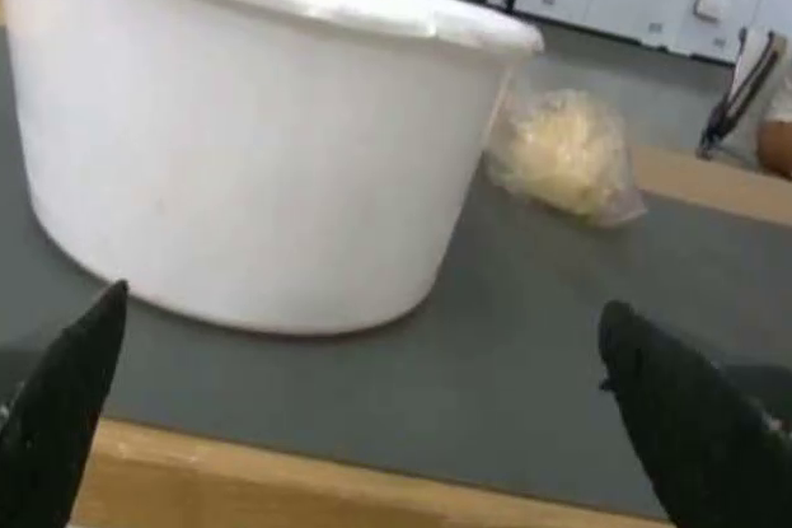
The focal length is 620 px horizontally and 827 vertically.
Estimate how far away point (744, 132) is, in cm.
209.5
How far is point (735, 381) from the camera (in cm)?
9.4
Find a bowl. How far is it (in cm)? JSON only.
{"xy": [238, 127], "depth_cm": 18.3}
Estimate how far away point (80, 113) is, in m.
0.20
